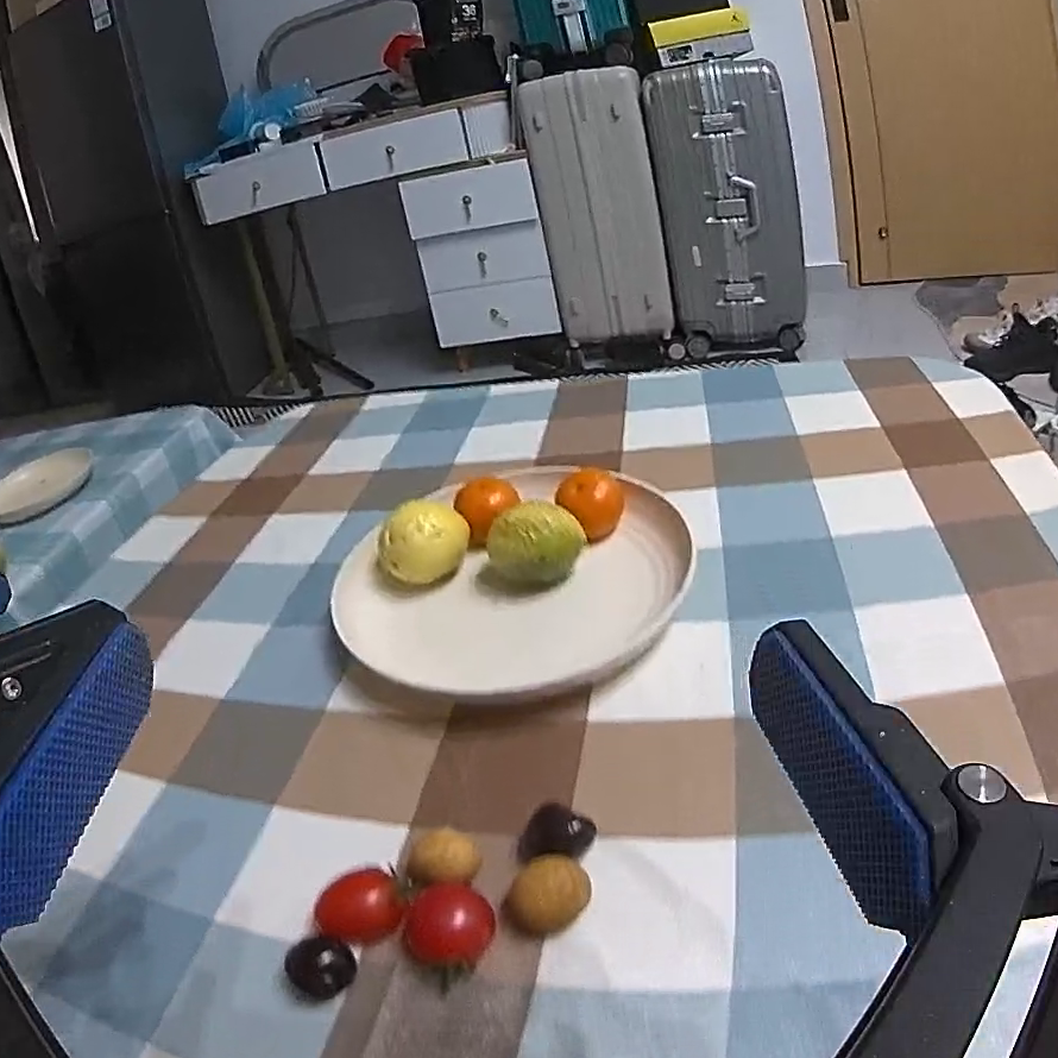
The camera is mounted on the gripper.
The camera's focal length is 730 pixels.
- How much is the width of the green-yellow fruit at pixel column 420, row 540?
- 5.0 cm
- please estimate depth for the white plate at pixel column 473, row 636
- 37.1 cm
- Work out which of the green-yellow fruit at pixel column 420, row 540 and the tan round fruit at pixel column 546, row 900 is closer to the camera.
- the tan round fruit
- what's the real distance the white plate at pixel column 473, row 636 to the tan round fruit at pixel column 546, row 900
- 17.4 cm
